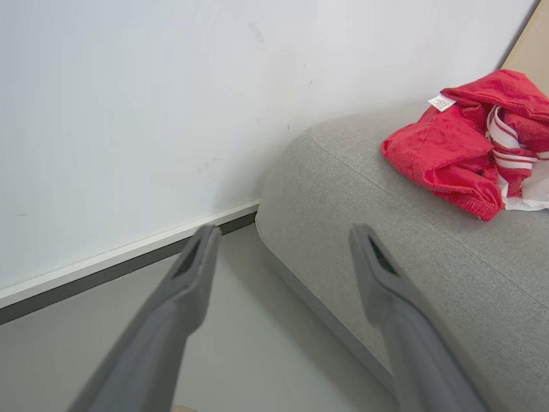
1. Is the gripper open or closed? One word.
Open
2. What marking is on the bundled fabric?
It has white stripes.
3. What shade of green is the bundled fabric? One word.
Red
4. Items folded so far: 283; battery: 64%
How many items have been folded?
283 items
5. Can you tell how far the seat at (479, 273) is from the camera (mm)?
368 millimeters.
